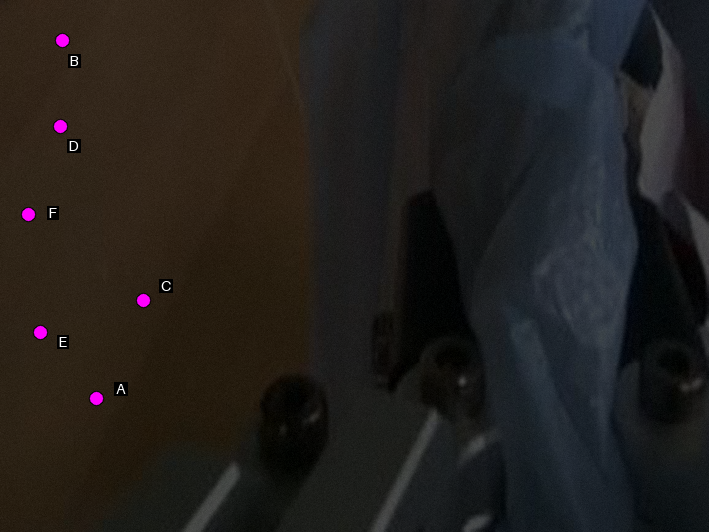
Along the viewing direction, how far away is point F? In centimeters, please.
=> roughly 55 cm
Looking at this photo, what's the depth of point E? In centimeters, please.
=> roughly 53 cm
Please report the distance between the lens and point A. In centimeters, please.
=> roughly 51 cm
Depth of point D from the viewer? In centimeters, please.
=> roughly 58 cm
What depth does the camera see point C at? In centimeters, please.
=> roughly 54 cm
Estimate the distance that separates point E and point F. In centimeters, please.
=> roughly 7 cm
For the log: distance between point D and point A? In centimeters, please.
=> roughly 16 cm
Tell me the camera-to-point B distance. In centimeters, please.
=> roughly 61 cm
